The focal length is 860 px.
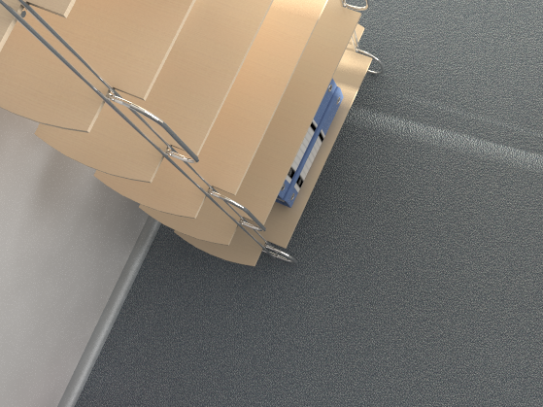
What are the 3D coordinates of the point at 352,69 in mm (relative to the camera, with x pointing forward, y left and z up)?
(2250, -211, 350)

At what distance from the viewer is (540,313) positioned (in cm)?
212

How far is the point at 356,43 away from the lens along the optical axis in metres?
2.25

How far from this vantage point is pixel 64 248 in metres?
2.03

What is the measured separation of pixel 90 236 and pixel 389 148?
808 millimetres

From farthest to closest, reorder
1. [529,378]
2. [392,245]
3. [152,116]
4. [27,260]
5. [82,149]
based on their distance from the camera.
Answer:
[392,245], [529,378], [27,260], [82,149], [152,116]

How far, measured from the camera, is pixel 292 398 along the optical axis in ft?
7.20

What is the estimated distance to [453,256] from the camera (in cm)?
220

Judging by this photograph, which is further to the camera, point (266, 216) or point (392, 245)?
point (392, 245)

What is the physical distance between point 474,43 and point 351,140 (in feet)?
1.42

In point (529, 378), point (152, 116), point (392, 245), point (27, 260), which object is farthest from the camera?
point (392, 245)

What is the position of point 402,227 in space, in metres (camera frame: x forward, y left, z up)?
(2.25, -0.35, -0.06)

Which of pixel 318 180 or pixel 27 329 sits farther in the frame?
pixel 318 180

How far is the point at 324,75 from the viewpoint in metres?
1.99

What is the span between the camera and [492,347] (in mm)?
2120

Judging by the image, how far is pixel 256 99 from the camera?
1738 millimetres

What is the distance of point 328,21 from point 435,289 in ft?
2.39

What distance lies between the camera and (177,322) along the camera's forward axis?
2.32 m

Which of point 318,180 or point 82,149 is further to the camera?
point 318,180

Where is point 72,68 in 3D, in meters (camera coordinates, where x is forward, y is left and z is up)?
(1.13, 0.25, 0.17)

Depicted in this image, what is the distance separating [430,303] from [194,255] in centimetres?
65

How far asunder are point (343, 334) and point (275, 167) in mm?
520

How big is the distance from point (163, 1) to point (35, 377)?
1.20m
